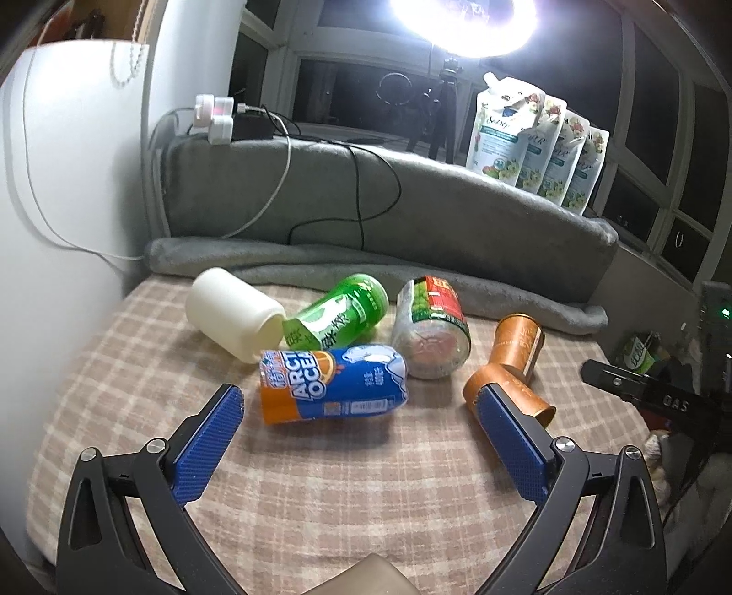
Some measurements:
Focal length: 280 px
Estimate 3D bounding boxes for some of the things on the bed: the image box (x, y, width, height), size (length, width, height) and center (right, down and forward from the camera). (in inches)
- blue orange bottle: [260, 345, 148, 79]; [4.5, 1.8, 2.4]; [-1.1, 3.2, 8.8] in

